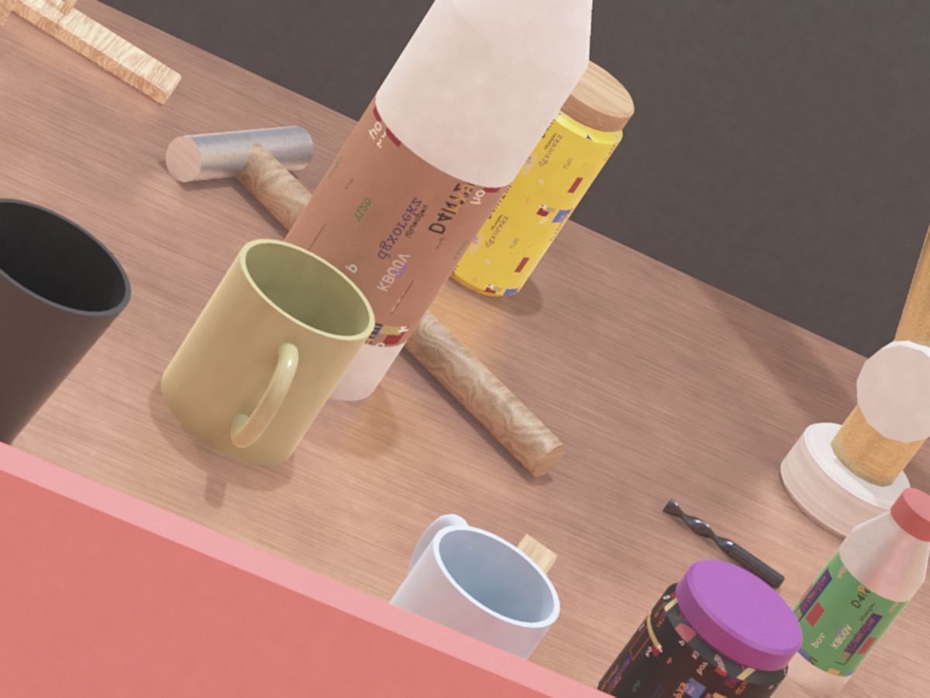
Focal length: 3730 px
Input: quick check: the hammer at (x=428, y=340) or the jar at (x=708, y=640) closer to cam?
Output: the jar
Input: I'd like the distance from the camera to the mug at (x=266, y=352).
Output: 1.93 m
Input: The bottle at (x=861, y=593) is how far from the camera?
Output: 2.06 m
